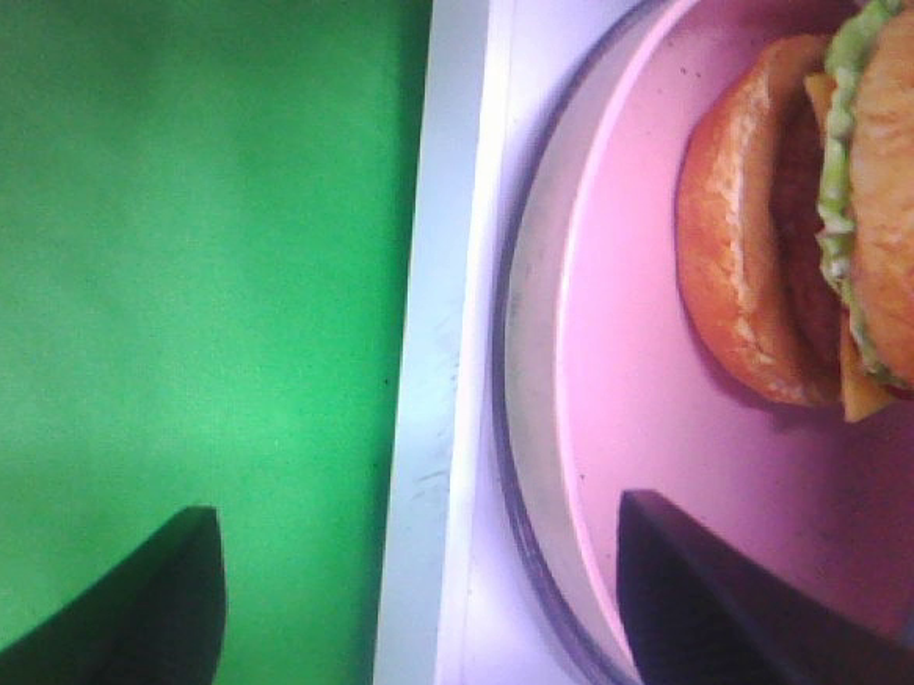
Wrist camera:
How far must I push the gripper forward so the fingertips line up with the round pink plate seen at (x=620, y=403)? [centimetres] Close to 9.7 cm.
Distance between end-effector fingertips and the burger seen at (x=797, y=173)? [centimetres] approx 15.0 cm
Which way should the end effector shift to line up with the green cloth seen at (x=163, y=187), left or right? Looks like left.
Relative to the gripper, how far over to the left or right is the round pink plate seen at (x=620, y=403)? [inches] From here, 2.4 in right.
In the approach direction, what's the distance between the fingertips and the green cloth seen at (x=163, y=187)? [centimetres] Something like 10.2 cm.
